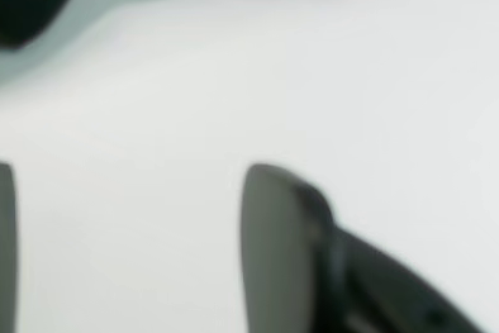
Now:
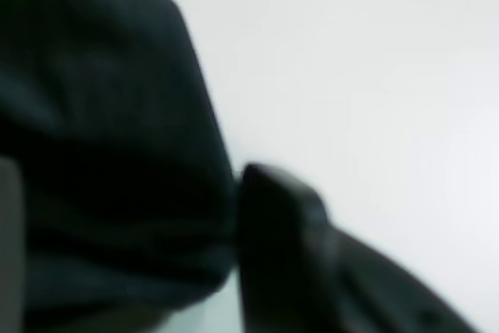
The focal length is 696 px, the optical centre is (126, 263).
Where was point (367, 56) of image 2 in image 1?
out of view
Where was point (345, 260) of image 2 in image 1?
on the gripper
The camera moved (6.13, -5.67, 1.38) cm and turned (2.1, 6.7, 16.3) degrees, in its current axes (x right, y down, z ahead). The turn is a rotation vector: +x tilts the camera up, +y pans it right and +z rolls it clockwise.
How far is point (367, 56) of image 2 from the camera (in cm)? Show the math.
Match in image 1: out of view, so can't triangulate
Depth ≈ 19.7 cm
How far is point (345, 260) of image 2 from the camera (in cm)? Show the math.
Match in image 1: it moves with the camera, so can't triangulate
Depth ≈ 8.5 cm
